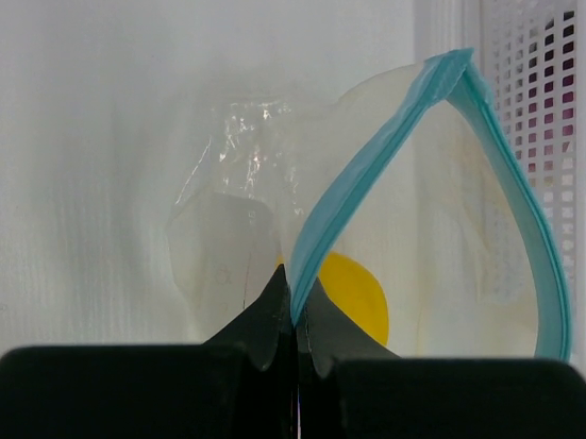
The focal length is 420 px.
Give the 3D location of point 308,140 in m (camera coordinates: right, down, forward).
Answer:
(0.011, -0.052, 0.278)

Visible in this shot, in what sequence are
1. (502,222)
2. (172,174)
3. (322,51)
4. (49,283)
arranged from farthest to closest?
1. (502,222)
2. (322,51)
3. (172,174)
4. (49,283)

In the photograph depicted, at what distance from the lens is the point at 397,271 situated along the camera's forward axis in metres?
0.313

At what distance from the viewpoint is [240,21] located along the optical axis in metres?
0.255

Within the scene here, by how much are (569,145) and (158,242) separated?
25.4 cm

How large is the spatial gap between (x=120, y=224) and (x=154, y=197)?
0.024m

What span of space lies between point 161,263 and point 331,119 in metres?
0.147

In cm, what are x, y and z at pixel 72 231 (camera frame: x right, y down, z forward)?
(-11.5, 0.6, 21.5)

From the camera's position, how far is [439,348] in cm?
33.5

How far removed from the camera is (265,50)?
0.263 metres

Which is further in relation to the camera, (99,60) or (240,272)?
(240,272)

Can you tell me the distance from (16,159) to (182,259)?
9.7cm

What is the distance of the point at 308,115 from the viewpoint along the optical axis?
0.278 meters

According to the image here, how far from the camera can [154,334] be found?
0.235 meters

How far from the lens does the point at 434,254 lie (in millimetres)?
330

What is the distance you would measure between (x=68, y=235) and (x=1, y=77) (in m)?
0.083

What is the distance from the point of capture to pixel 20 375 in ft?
0.109

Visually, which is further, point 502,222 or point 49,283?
point 502,222

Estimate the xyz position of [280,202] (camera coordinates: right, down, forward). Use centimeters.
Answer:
(-0.8, -1.1, 26.6)

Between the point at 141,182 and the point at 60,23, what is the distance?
89mm

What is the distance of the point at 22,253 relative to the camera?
20.5 cm

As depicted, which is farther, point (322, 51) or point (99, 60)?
point (322, 51)

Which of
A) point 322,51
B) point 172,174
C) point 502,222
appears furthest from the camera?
point 502,222
